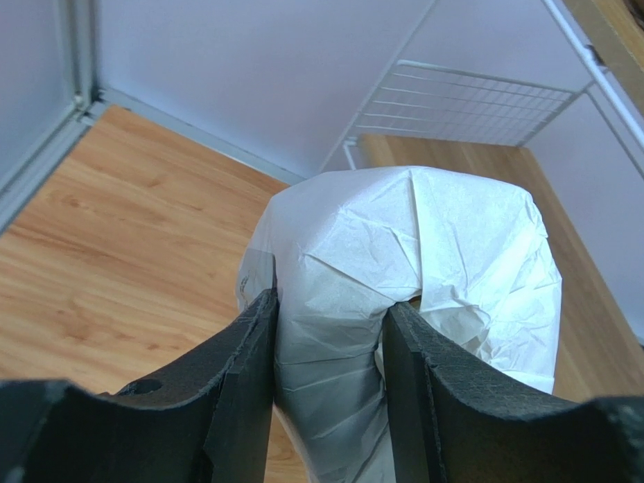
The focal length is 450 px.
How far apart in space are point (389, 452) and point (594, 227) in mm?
572

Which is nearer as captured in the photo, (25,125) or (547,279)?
(547,279)

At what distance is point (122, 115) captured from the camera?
0.567 m

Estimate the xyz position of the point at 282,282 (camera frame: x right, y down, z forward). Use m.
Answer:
(-0.011, 0.012, 0.132)

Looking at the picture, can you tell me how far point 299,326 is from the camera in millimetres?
122

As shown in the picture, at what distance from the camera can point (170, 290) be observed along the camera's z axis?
1.576 ft

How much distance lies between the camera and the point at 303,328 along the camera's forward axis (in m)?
0.122

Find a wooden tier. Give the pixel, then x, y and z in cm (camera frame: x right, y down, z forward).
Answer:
(479,161), at (13.4, -6.8, 38.0)

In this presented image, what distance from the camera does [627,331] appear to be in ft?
1.114

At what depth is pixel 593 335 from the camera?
0.322m

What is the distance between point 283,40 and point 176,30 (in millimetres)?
126

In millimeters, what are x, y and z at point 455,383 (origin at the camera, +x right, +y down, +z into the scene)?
(23, 24, 76)

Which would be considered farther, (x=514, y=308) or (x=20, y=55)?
(x=20, y=55)

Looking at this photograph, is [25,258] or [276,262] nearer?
[276,262]

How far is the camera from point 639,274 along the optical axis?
2.059 ft

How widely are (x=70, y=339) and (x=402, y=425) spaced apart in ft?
1.345

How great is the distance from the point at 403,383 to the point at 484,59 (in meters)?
0.433

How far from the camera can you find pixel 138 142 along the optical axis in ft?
1.825
